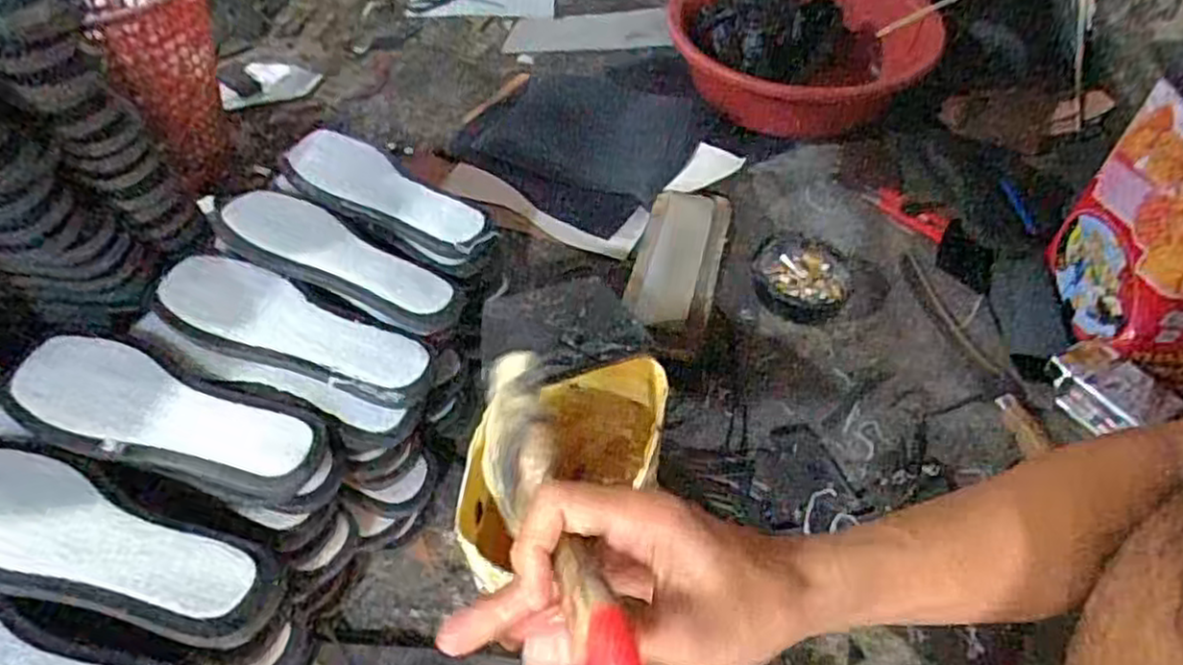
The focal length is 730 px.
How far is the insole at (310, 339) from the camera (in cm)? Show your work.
Edges: (161, 280), (431, 380)
Physical size: about 22.5 cm
Size in the image = sqrt((431 - 161)^2 + (380 - 280)^2) = 288 px
Depth = focal length * physical size / size in the image = 730 * 22.5 / 288 = 57.0 cm
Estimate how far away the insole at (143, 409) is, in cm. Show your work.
Edges: (15, 369), (316, 469)
Physical size: about 22.4 cm
Size in the image = sqrt((316 - 15)^2 + (469 - 369)^2) = 317 px
Depth = focal length * physical size / size in the image = 730 * 22.4 / 317 = 51.6 cm
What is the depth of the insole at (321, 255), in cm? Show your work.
Edges: (216, 204), (460, 314)
Physical size: about 22.7 cm
Size in the image = sqrt((460 - 216)^2 + (314 - 204)^2) = 268 px
Depth = focal length * physical size / size in the image = 730 * 22.7 / 268 = 61.8 cm
